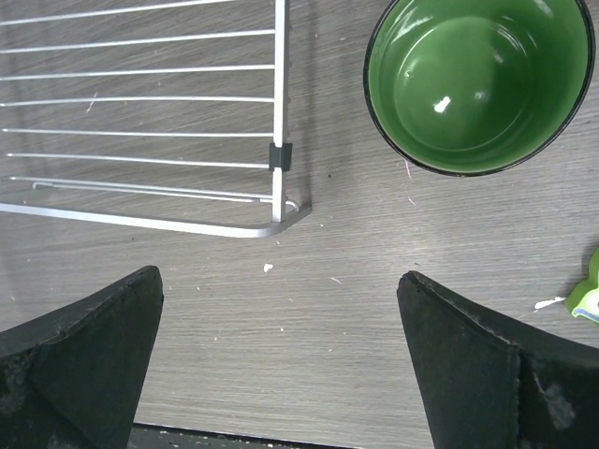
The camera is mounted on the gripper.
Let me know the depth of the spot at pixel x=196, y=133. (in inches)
around 14.6 inches

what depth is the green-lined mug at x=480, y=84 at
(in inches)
around 11.3 inches

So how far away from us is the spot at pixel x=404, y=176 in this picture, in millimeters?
around 323 millimeters

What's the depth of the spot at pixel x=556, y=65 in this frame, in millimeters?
around 217 millimeters

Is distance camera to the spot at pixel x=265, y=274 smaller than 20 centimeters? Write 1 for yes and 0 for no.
0

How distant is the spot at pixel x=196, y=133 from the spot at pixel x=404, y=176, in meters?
around 0.190 meters

